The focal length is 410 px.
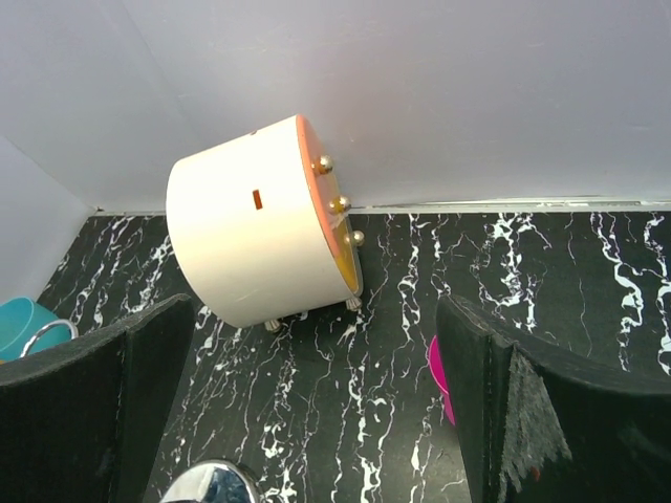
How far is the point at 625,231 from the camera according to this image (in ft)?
1.829

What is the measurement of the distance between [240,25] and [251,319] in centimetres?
36.5

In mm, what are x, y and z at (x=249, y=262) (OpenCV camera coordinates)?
(-94, 8, 446)

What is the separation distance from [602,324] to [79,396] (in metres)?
0.567

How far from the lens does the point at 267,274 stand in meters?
0.454

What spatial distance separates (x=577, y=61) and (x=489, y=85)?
95 millimetres

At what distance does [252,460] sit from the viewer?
52.3cm

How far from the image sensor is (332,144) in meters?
0.632

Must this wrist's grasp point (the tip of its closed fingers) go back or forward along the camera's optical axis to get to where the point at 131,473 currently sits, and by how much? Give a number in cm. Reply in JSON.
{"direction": "back", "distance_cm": 4.8}

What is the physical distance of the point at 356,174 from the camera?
0.674m

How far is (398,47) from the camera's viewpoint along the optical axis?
0.489m

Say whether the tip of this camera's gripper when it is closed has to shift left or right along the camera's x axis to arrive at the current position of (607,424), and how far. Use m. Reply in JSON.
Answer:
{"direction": "right", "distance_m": 0.048}

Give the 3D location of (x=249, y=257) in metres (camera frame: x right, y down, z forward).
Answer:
(-0.094, 0.002, 0.443)

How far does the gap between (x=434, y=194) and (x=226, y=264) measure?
0.374 meters

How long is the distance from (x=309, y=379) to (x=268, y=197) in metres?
0.268

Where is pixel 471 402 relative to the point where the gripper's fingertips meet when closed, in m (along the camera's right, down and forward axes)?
(0.046, 0.024, -0.035)

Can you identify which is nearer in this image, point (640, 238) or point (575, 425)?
point (575, 425)

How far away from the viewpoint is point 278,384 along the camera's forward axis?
57.1cm

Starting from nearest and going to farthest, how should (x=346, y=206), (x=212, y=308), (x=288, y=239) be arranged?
1. (x=288, y=239)
2. (x=212, y=308)
3. (x=346, y=206)

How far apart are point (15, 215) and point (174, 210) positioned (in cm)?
55.5

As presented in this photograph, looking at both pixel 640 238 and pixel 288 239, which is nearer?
pixel 288 239

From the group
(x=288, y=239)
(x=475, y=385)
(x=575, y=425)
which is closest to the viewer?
(x=575, y=425)

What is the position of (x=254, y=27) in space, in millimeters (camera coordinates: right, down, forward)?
(-101, -281, 504)

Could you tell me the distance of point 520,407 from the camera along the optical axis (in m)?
0.086

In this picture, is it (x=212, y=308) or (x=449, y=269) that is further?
(x=449, y=269)

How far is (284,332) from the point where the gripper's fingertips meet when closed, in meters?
0.480

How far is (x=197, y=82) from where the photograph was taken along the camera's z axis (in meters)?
0.589
